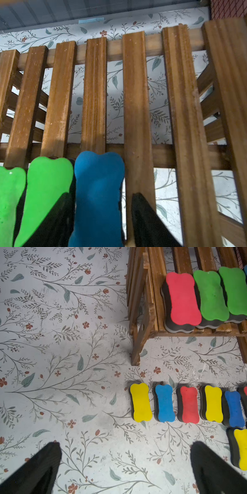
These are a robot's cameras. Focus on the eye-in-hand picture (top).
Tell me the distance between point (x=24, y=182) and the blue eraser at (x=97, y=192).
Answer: 6 cm
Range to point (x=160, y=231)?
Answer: 7 cm
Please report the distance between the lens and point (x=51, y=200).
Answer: 10 cm
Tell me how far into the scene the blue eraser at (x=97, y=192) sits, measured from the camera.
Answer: 10 cm
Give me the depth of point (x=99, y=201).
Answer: 10 cm
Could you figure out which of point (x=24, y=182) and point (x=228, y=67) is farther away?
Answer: point (x=228, y=67)
